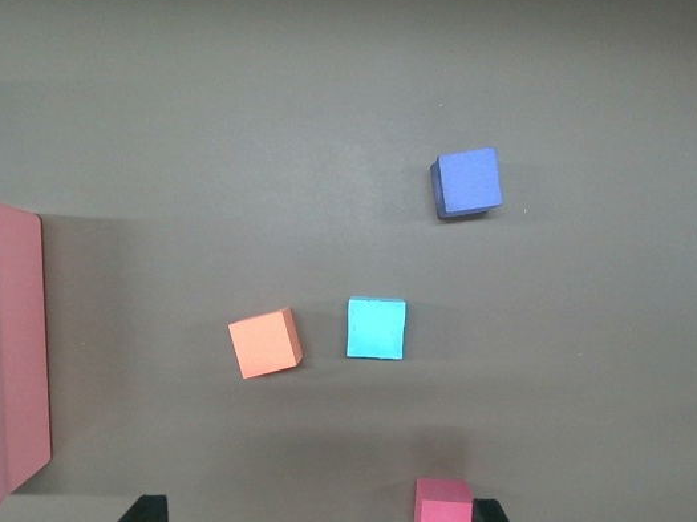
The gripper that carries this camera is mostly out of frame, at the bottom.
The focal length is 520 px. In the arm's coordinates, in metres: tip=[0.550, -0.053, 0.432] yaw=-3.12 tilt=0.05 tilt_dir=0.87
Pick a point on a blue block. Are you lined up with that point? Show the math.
Blue block: at (375, 319)
Going straight down, the gripper lands at: (356, 330)
Gap right in the image ~ 0.019 m
Gap up in the image ~ 0.011 m
Image right, in the arm's axes = (cos(yaw), sin(yaw)) = (cos(-3.12), sin(-3.12)) = (-1.000, -0.022)
Image up, in the arm's axes = (-sin(yaw), cos(yaw)) = (0.022, -1.000)
Move = gap right * image right + gap up * image up = 0.019 * (-1.000, -0.022) + 0.011 * (0.022, -1.000) = (-0.019, -0.011) m
Target = tip + move = (0.550, -0.053) + (-0.019, -0.011) = (0.531, -0.064) m
Distance to move = sqrt((-0.019)**2 + (-0.011)**2) = 0.022 m
Lined up (within 0.02 m)? 0.022 >= 0.02, so no
